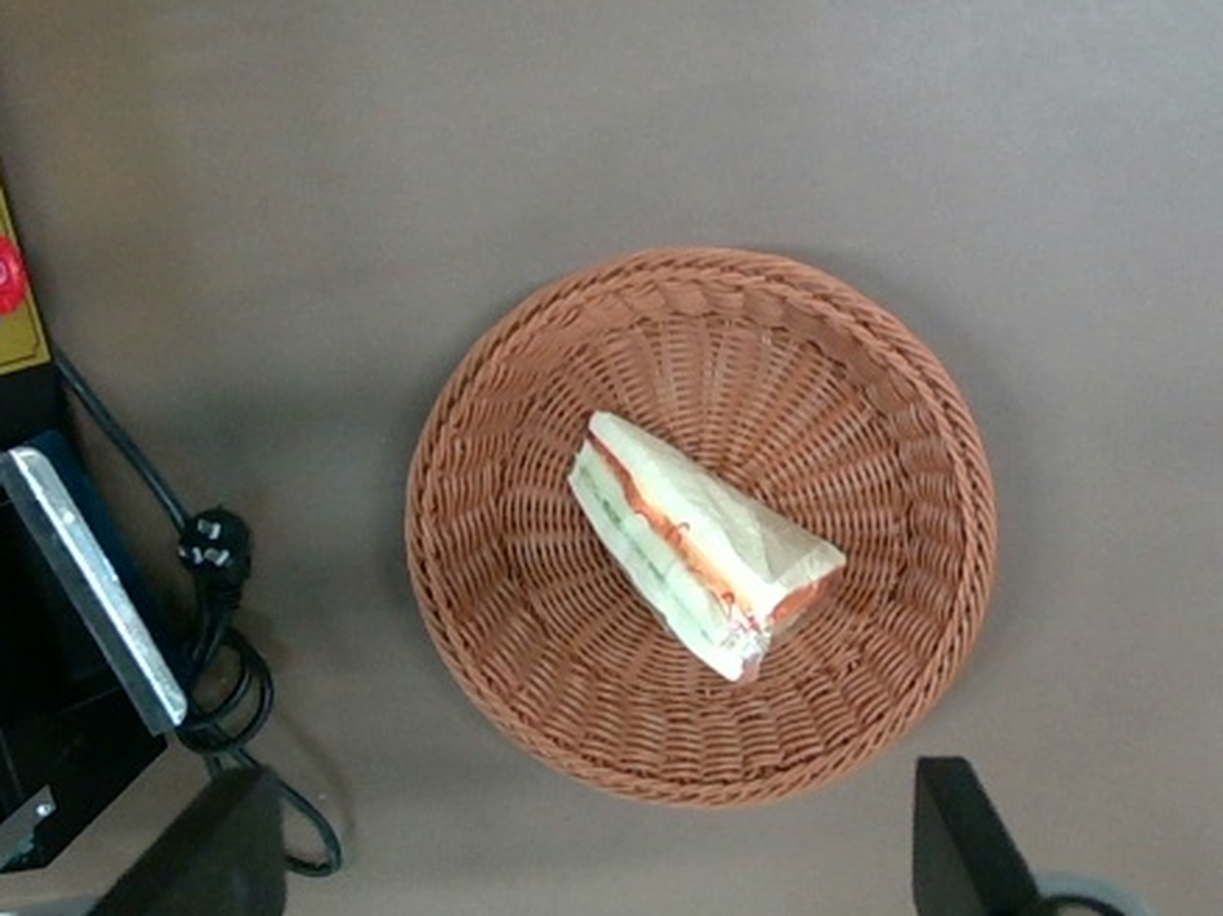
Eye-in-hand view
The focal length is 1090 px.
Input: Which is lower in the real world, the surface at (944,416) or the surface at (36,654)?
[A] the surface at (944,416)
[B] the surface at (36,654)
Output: [A]
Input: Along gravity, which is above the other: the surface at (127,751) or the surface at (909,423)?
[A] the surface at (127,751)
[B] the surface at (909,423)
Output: [A]
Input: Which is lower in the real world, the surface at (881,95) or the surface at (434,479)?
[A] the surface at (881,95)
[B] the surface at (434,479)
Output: [A]
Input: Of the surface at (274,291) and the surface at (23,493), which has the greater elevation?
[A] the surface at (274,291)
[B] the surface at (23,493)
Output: [B]
